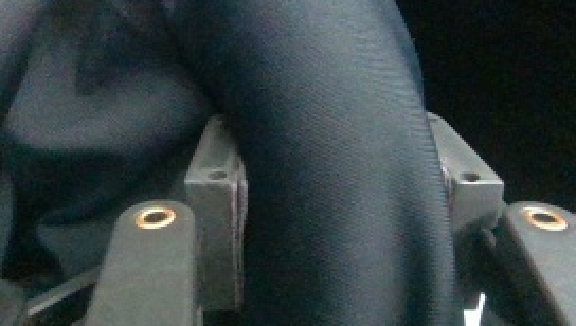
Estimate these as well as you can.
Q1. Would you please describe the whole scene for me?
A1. This is a close-up view from a gripper, with its two grey jaws visible on either side of the picture. A fold of dark, bluish cloth runs between the jaws, and more dark material lies to the left. The upper right of the background is almost black.

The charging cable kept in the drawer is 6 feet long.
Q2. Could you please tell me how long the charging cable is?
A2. The charging cable is 6 feet long.

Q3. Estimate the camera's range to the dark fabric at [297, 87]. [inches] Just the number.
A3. 3.3

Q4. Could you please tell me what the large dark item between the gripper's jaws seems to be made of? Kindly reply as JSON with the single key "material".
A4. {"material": "fabric"}

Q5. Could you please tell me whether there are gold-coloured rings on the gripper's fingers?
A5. Yes, there are.

